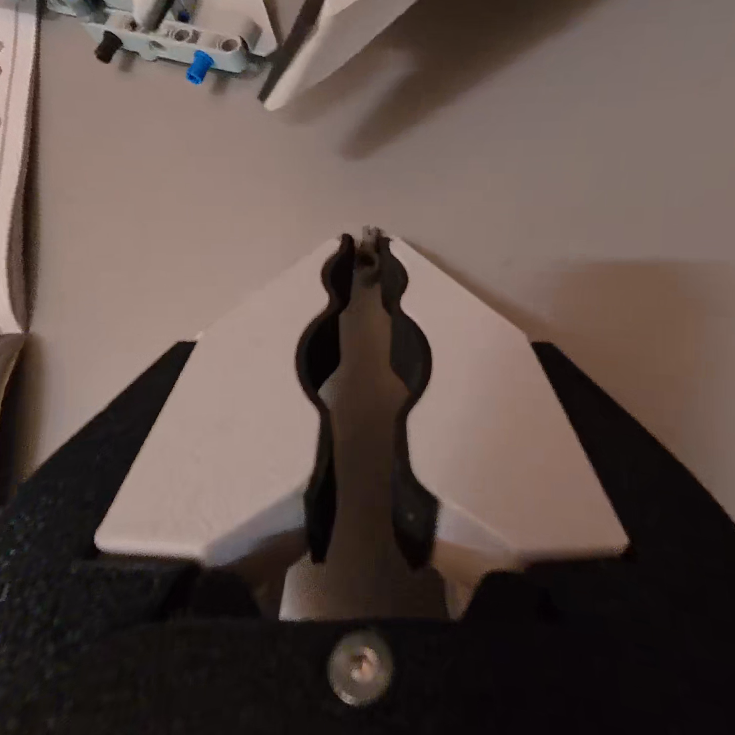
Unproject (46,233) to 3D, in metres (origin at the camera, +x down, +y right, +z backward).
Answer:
(-0.043, -0.098, -0.159)

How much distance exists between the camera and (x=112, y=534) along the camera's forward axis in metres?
0.07

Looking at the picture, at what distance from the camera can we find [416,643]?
0.06m

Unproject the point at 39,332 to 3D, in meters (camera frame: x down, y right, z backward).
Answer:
(-0.012, -0.096, -0.157)

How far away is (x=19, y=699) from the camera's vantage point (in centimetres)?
5.4

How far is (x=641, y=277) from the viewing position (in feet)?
0.48

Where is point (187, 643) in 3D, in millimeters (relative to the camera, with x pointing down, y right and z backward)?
(25, -17, -56)

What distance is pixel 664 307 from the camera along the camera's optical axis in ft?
0.48

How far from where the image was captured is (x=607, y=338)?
0.477 ft

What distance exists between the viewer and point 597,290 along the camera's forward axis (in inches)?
5.77

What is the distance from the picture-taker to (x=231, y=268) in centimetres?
15.4

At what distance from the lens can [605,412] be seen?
8.5 centimetres
